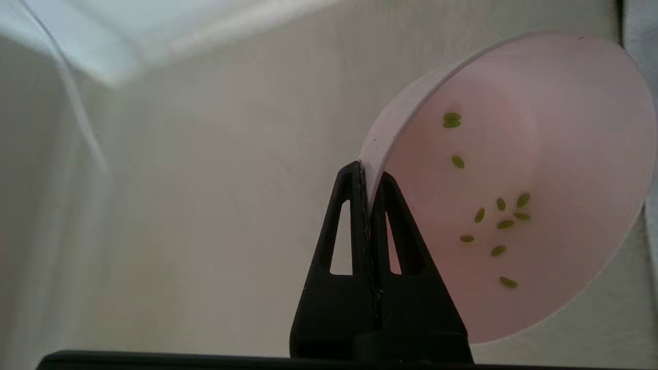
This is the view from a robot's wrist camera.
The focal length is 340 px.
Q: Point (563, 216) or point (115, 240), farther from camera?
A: point (115, 240)
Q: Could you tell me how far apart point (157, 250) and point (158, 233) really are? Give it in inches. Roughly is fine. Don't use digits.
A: one inch
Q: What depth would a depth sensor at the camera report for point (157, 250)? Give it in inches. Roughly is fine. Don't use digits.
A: twenty-one inches
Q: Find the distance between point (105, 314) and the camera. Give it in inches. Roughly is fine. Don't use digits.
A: twenty-two inches
